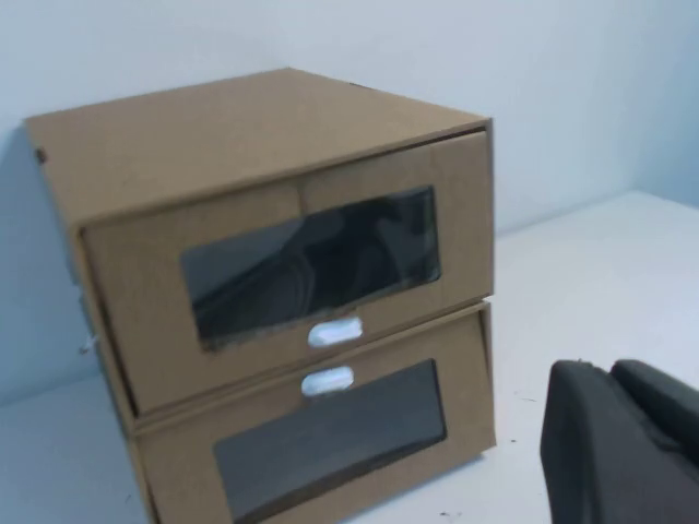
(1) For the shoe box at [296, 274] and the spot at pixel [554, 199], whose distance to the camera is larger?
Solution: the spot at pixel [554, 199]
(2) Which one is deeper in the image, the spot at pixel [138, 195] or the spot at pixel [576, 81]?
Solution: the spot at pixel [576, 81]
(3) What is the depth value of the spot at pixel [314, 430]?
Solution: about 0.478 m
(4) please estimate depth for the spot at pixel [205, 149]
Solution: about 0.435 m
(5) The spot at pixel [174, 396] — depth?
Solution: about 0.408 m
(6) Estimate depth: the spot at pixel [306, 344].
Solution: about 0.439 m
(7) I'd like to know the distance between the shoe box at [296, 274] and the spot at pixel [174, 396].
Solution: about 0.106 m
